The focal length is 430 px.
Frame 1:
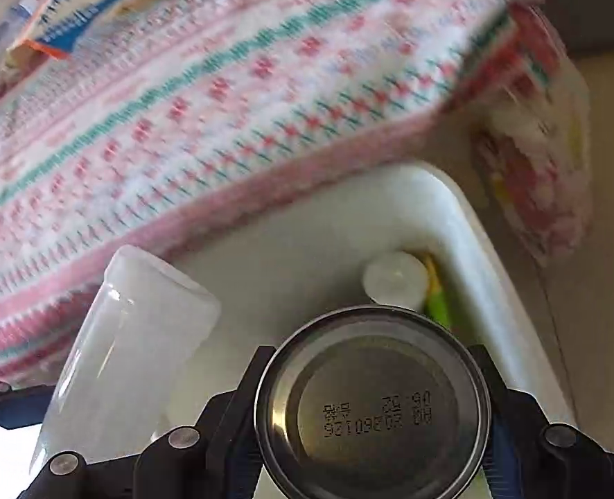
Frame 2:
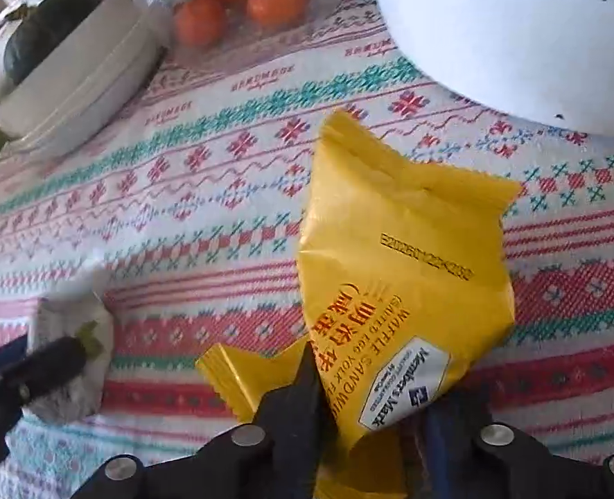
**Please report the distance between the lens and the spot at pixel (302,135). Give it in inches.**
about 7.7 in

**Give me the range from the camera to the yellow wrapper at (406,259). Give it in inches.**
about 3.5 in

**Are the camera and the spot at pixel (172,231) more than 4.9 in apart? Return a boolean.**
true

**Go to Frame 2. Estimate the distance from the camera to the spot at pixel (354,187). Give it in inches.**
about 3.8 in

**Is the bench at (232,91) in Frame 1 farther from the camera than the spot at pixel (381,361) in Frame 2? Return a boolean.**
true

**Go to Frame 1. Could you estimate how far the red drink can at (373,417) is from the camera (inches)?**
about 3.4 in

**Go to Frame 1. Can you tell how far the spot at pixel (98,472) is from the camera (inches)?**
about 2.9 in

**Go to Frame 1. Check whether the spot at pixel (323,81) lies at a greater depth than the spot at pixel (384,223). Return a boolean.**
false

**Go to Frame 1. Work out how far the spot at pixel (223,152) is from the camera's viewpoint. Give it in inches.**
about 8.0 in

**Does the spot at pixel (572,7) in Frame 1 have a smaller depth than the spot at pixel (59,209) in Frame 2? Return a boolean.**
false

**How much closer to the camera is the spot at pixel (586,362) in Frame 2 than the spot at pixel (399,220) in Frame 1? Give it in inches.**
7.3 in

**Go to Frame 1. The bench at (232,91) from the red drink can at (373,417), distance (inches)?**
about 7.5 in

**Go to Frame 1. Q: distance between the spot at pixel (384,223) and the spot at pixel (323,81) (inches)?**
about 4.9 in

